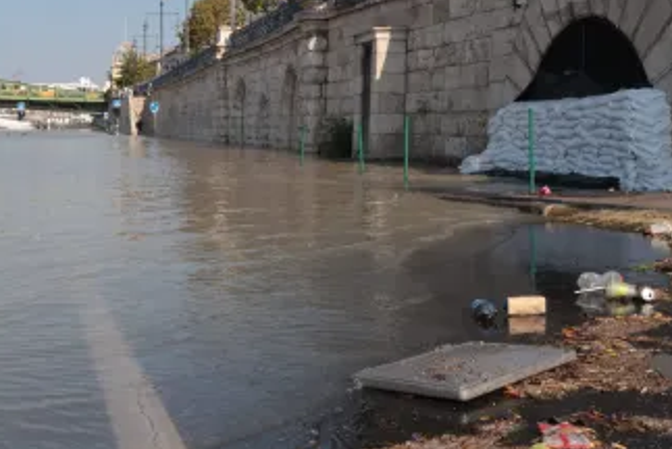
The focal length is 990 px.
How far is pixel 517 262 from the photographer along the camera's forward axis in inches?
323

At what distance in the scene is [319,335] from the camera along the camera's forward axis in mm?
5563

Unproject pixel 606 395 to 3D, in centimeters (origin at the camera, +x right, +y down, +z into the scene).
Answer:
(112, 71, 421)

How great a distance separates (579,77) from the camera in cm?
1659

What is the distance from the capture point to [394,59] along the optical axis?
78.4 ft

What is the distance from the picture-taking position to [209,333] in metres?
5.63

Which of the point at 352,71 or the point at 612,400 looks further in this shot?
the point at 352,71

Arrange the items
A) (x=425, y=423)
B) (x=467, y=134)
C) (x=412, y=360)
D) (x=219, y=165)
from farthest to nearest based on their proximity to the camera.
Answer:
(x=219, y=165)
(x=467, y=134)
(x=412, y=360)
(x=425, y=423)

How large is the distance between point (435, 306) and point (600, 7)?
34.5 ft

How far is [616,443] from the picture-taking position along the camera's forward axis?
359 cm

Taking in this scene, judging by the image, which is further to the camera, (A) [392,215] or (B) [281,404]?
(A) [392,215]

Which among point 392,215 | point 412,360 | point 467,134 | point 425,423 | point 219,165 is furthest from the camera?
point 219,165

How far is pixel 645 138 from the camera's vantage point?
13884mm

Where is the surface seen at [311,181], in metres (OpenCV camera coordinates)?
(-0.49, -0.83, 19.10)

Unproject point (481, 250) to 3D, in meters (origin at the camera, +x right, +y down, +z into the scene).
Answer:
(1.31, 0.23, 9.01)

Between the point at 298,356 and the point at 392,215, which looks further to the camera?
the point at 392,215

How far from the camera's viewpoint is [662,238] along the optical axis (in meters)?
9.22

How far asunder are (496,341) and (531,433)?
1.62m

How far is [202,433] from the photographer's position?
12.5 feet

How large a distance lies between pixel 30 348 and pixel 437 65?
17.7 m

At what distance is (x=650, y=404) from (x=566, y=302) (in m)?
2.35

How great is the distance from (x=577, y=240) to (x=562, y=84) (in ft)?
26.7

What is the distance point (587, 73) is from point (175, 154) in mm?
22912
